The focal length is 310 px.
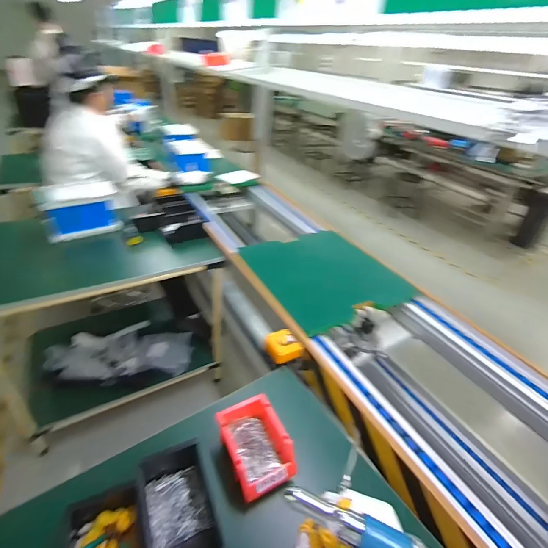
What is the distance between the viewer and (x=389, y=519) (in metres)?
0.404

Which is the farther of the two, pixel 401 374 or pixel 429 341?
pixel 401 374

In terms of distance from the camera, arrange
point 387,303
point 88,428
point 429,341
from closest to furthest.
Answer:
point 429,341
point 387,303
point 88,428

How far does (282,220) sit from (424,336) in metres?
1.024

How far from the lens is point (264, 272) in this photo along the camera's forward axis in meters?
1.334

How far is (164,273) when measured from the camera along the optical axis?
51.67 inches

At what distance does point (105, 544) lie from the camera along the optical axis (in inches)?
19.70

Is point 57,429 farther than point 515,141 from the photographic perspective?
Yes

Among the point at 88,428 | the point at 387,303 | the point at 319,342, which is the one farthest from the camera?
the point at 88,428

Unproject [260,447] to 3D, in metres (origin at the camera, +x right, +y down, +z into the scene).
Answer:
(-0.028, 0.353, 0.642)

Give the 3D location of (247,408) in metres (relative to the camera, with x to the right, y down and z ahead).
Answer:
(-0.058, 0.299, 0.698)

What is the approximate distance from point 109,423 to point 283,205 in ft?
4.878

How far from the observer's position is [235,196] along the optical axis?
215.7cm

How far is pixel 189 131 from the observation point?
233.3 cm

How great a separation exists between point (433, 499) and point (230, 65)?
8.307 ft

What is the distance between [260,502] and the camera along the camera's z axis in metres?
0.593

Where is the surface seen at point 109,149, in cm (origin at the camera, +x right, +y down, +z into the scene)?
(-91.4, -69.3, 175.0)

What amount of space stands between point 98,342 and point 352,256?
1.325m

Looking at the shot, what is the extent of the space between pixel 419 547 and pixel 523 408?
2.588ft

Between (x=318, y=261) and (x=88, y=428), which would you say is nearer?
(x=318, y=261)

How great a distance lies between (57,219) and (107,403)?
921 mm

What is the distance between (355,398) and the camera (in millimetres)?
762

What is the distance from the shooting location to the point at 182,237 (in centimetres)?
138.6
